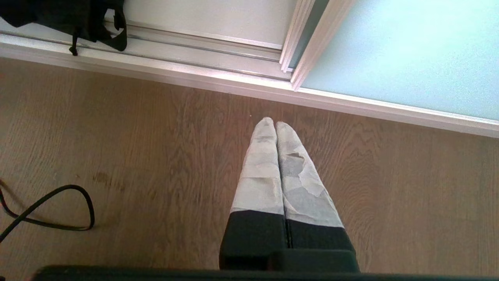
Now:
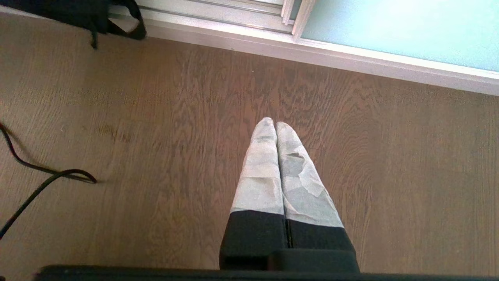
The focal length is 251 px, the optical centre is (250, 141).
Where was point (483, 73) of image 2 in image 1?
[488, 121]
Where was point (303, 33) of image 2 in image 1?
[303, 82]
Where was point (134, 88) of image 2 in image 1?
[129, 134]
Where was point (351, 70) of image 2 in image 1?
[352, 113]
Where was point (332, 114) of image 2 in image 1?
[332, 159]
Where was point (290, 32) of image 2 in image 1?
[289, 80]
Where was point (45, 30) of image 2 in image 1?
[38, 74]
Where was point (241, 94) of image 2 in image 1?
[238, 139]
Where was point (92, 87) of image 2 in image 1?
[86, 133]
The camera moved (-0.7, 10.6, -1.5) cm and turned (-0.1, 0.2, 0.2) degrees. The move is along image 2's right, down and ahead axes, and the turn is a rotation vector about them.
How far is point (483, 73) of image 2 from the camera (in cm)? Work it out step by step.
Same point in image 1: (488, 121)
Lens distortion: small
With the camera's turn undone = (488, 121) rotated by (0.1, -0.2, -0.2) degrees = (486, 120)
Parallax in y = 120 - 73 = 47 px
Pixels from centre = 120 - 141 = -21 px
Depth = (focal length * move down - pixels from centre * move ahead) / parallax = (251 * 10.6 - (-21) * (-1.5)) / 47 = (2660.6 - 31.5) / 47 = 2629.1 / 47 = 55.9 cm
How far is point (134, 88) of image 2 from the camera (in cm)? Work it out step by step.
Same point in image 1: (129, 134)
Lens distortion: small
With the camera's turn undone = (129, 134) rotated by (0.1, -0.2, -0.2) degrees = (128, 134)
Parallax in y = 134 - 88 = 46 px
Pixels from centre = 134 - 141 = -7 px
Depth = (focal length * move down - pixels from centre * move ahead) / parallax = (251 * 10.6 - (-7) * (-1.5)) / 46 = (2660.6 - 10.5) / 46 = 2650.1 / 46 = 57.6 cm
